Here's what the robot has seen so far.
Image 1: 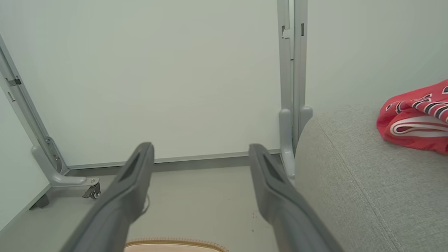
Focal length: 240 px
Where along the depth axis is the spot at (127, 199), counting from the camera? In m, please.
0.077
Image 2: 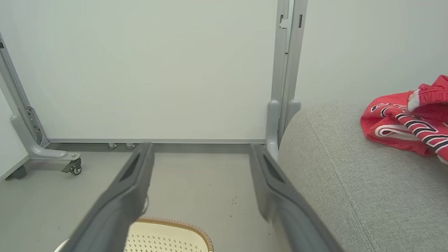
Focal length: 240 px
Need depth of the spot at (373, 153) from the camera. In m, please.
0.374
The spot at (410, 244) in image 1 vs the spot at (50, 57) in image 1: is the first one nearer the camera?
Yes
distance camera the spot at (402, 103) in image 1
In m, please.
0.375
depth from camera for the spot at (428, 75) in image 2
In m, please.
0.785
